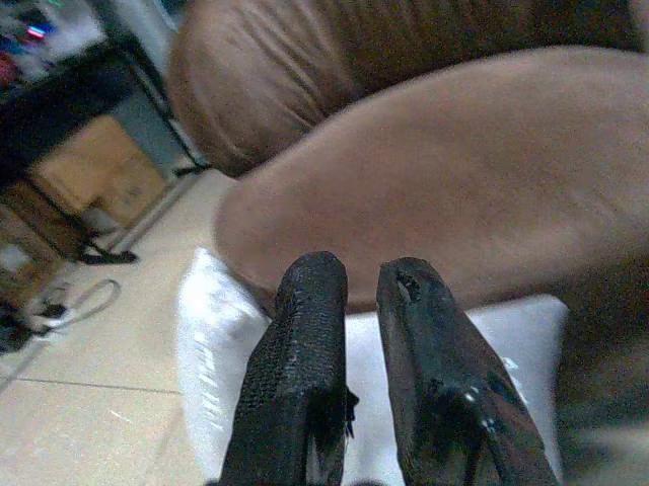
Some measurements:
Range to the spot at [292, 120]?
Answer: Depth: 0.774 m.
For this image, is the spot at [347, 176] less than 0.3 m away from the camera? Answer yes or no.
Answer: No
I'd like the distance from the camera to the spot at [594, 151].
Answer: 0.390 m, roughly.
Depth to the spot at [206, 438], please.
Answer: It's about 0.576 m away.
